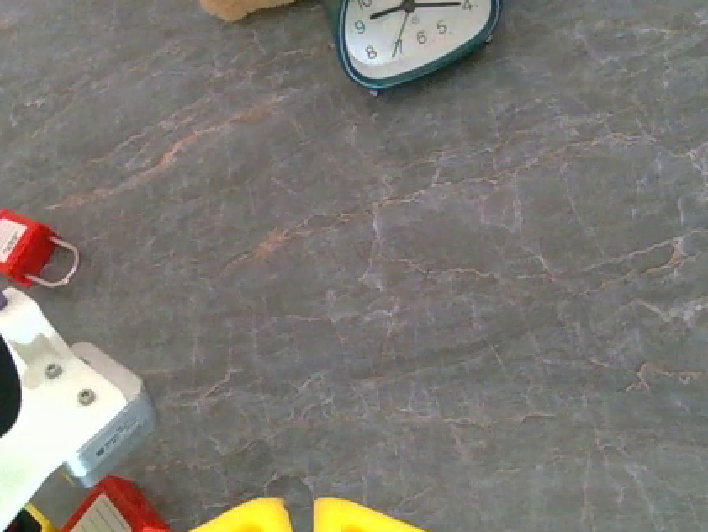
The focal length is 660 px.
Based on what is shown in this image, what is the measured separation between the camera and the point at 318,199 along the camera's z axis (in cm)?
35.9

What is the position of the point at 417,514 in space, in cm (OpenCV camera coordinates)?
(2.6, 10.1, 26.5)

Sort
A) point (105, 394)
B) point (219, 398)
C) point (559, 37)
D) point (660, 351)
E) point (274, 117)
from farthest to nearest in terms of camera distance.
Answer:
1. point (274, 117)
2. point (559, 37)
3. point (219, 398)
4. point (660, 351)
5. point (105, 394)

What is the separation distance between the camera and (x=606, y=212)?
0.298 metres

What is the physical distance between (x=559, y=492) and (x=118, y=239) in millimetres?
288

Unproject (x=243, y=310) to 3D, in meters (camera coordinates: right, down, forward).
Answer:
(-0.058, 0.023, 0.342)

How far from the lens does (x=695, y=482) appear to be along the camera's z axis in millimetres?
239

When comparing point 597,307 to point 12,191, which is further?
point 12,191

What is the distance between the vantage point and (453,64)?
37.1cm

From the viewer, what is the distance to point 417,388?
0.290 metres

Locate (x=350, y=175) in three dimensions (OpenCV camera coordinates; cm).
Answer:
(-0.2, -4.8, 35.8)

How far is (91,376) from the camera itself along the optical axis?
23.2 centimetres

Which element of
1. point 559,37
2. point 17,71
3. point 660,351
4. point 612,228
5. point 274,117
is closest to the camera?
point 660,351

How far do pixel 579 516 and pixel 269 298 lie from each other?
0.175 m

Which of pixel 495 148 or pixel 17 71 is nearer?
pixel 495 148

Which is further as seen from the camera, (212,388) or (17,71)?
(17,71)

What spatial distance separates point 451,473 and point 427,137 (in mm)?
174

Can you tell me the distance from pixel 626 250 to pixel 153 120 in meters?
0.309

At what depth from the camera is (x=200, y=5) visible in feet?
1.586

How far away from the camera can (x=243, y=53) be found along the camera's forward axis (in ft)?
1.442

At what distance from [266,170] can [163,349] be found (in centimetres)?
11.8

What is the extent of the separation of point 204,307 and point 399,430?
5.16 inches

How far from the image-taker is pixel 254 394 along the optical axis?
0.316m
